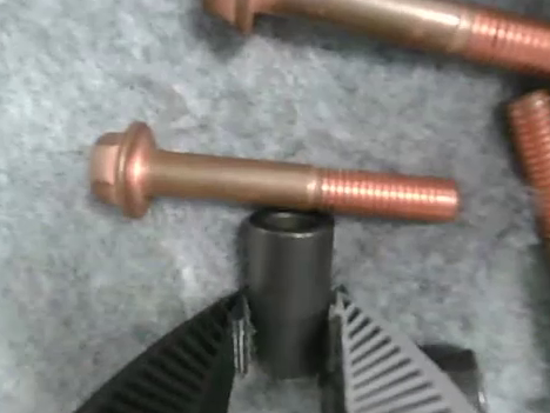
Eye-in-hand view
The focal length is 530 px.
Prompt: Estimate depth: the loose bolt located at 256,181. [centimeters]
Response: approx. 10.8 centimeters

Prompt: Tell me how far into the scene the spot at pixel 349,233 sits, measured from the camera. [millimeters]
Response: approx. 115 millimeters

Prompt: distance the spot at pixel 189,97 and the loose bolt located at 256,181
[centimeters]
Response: approx. 2.4 centimeters

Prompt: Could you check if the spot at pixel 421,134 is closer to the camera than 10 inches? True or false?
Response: true

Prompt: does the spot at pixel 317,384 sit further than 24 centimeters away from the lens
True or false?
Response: false

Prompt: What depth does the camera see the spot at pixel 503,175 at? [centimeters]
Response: approx. 10.6 centimeters

